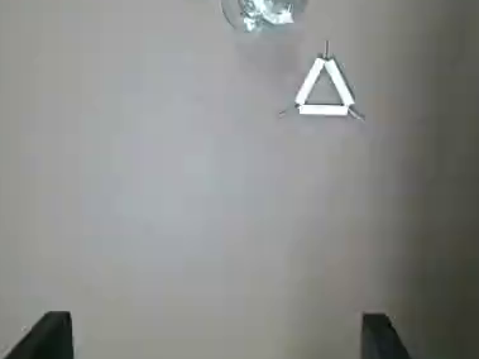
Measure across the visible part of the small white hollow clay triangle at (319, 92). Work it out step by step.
Real size ≈ 6.2 cm
Edges: (295, 104), (344, 81)
Size in pixels = √((344 - 295)² + (104 - 81)²) = 54 px
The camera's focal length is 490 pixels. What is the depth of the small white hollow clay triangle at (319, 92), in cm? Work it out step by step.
Distance from the camera = focal length · real size / size in pixels = 490 · 6.2 / 54 = 56.3 cm
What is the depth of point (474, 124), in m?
0.56
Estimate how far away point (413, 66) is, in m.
0.55
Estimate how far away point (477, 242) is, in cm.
59.4
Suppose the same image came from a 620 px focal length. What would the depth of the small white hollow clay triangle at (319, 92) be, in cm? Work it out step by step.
Distance from the camera = focal length · real size / size in pixels = 620 · 6.2 / 54 = 71.2 cm
